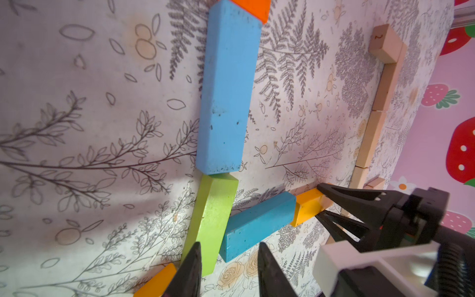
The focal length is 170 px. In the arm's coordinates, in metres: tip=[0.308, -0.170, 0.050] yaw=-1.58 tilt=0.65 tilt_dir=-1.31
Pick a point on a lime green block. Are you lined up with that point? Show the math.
Lime green block: pixel (213, 221)
Going straight down, the gripper lands at: (210, 223)
Error right in the image ≈ 0.002 m
Error up in the image ≈ 0.000 m
Image right, in the arm's axes = (cos(yaw), sin(yaw)) = (cos(-1.58), sin(-1.58)) = (-0.009, -1.000)
Image up, in the arm's axes = (-sin(yaw), cos(yaw)) = (1.000, -0.009)
Move = error right × image right + error up × image up = 0.002 × (-0.009, -1.000) + 0.000 × (1.000, -0.009) = (0.000, -0.002) m
Target = tip + move = (0.308, -0.170) + (0.000, -0.002) = (0.308, -0.172) m
Distance to move = √(0.000² + (-0.002)²) = 0.002 m
Lined up (within 0.02 m)? 0.002 < 0.02, so yes
